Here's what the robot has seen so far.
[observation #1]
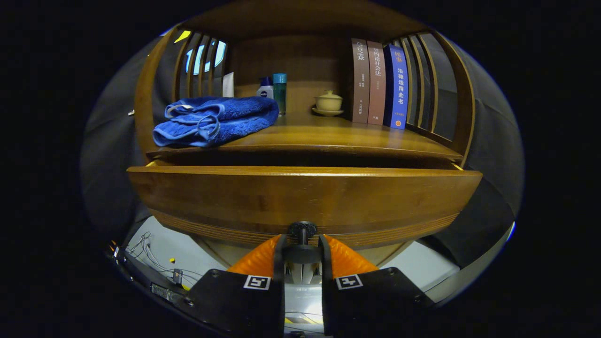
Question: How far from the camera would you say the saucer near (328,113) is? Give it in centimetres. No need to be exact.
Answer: I'd say 36 centimetres.

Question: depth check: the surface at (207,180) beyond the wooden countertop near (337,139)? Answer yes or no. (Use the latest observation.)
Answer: No

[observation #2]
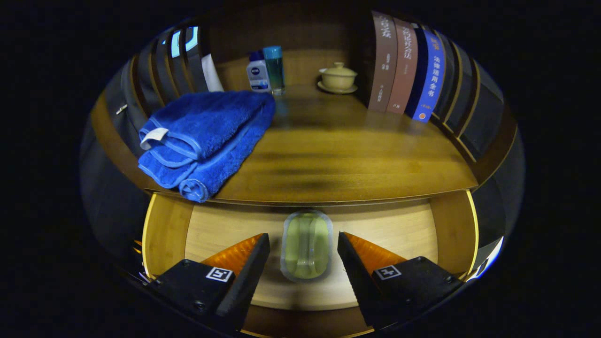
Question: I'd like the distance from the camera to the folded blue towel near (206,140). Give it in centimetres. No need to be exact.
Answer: Around 12 centimetres.

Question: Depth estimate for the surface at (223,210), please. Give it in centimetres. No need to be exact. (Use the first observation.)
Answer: Looks like 13 centimetres.

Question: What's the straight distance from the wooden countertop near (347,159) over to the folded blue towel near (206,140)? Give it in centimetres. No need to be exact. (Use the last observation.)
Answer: Close to 15 centimetres.

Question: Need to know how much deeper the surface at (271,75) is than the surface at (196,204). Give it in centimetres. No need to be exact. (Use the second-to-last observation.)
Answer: It's 25 centimetres farther away.

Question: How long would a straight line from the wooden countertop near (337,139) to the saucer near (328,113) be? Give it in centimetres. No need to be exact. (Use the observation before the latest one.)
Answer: 23 centimetres or so.

